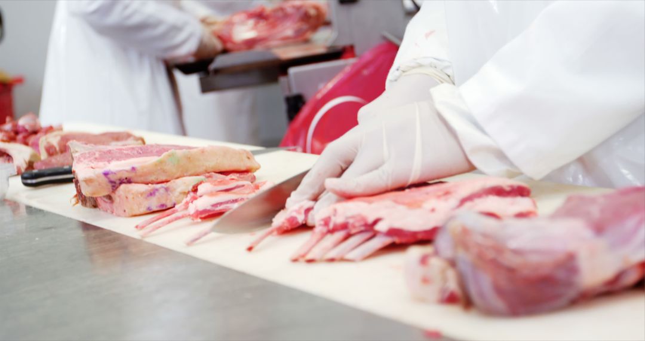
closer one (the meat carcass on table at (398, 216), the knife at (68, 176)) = meat carcass on table
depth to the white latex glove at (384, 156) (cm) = 104
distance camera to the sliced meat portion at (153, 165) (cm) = 116
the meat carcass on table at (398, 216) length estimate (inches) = 10
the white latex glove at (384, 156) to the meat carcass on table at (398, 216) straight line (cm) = 13
